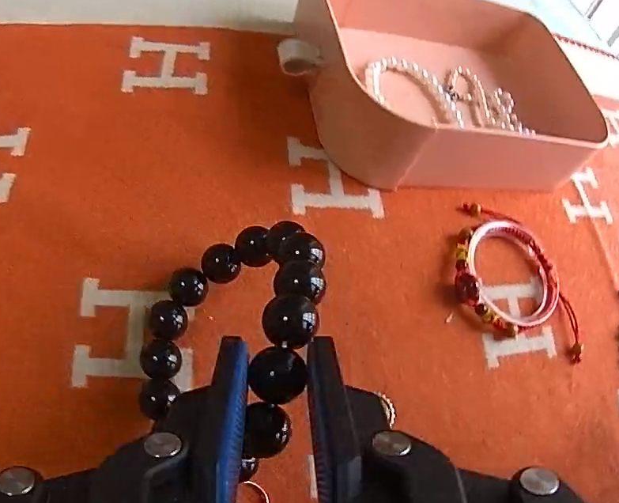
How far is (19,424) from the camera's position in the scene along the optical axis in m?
0.15

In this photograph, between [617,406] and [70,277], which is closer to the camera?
[70,277]

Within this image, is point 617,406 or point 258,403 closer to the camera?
point 258,403

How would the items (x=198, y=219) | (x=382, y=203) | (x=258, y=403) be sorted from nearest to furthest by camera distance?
(x=258, y=403)
(x=198, y=219)
(x=382, y=203)

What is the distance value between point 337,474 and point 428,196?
0.611ft

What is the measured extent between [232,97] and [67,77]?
9.0 cm

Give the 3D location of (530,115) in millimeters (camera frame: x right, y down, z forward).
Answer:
(153, -90, 300)

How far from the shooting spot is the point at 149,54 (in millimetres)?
243

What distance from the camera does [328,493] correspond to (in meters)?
0.08

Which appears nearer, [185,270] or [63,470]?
[63,470]

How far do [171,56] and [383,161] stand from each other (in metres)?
0.13

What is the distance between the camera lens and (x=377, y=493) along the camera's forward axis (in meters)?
0.08

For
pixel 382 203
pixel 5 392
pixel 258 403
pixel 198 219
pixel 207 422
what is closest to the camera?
pixel 207 422

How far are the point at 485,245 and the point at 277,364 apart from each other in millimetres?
153

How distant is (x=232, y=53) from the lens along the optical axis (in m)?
0.26

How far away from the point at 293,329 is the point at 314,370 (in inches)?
0.81

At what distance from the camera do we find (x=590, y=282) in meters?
0.25

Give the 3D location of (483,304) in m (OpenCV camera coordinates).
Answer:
(0.080, 0.025, 0.213)

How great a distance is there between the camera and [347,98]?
209 mm

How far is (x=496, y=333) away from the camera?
0.709 feet

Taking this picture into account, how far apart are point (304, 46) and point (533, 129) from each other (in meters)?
0.17

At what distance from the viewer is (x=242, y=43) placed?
0.26 meters

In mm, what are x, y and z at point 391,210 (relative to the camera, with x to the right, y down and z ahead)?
(40, -20, 234)
